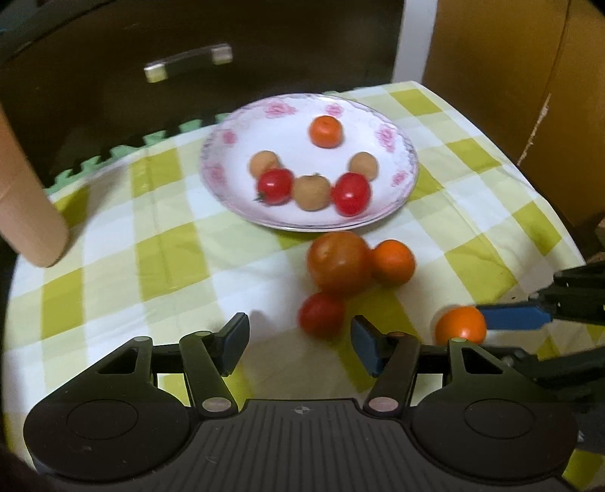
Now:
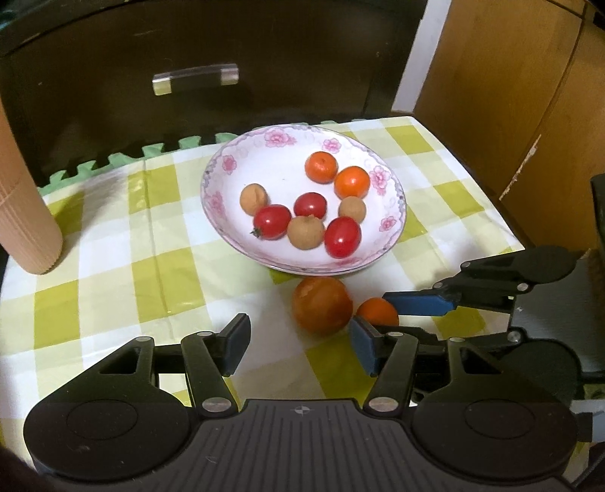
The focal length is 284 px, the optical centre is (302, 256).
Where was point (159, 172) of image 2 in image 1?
[161, 156]
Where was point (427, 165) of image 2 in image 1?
[437, 125]
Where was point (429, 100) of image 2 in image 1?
[436, 71]
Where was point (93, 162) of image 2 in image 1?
[97, 157]
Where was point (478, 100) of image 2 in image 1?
[483, 66]
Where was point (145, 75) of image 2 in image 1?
[139, 67]
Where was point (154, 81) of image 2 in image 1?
[147, 69]
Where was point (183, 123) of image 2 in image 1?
[183, 111]
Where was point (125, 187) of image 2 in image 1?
[128, 174]
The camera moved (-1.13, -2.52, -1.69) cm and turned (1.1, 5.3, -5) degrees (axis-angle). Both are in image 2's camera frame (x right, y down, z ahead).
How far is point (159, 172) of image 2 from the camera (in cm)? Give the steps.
Match in image 1: (161, 156)
Lens distortion: too large to triangulate
Depth by eye ≈ 27.0 cm
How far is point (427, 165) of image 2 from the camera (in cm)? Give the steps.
Match in image 1: (437, 125)
Lens distortion: too large to triangulate
Depth by eye ≈ 33.8 cm
